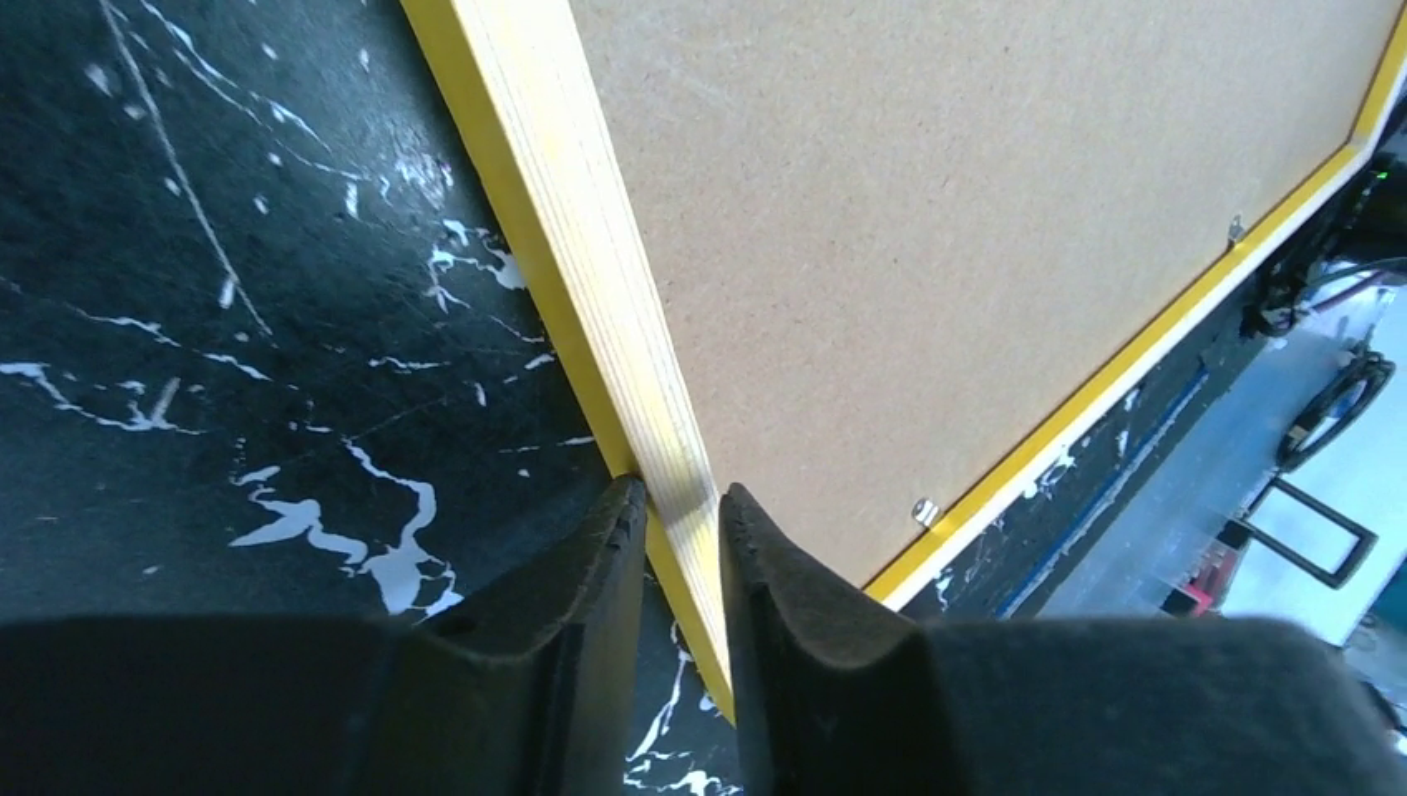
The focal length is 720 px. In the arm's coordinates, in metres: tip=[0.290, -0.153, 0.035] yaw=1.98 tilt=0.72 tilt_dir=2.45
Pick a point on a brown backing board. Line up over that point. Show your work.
Brown backing board: at (939, 181)
Where the gripper would land: (665, 479)
Error right in the picture ≈ 0.092 m
Error up in the picture ≈ 0.046 m
Picture right, in the arm's axes = (cos(yaw), sin(yaw)) = (cos(1.98), sin(1.98)) = (-0.398, 0.917)
Picture up, in the arm's axes = (-sin(yaw), cos(yaw)) = (-0.917, -0.398)
Move = error right × picture right + error up × picture up = 0.092 × (-0.398, 0.917) + 0.046 × (-0.917, -0.398) = (-0.079, 0.066) m
Goal = tip + move = (0.290, -0.153) + (-0.079, 0.066) = (0.211, -0.087) m
Length of the move = √((-0.079)² + 0.066²) = 0.103 m
Lined up before the move (within 0.02 m)? 0.103 ≥ 0.02, so no
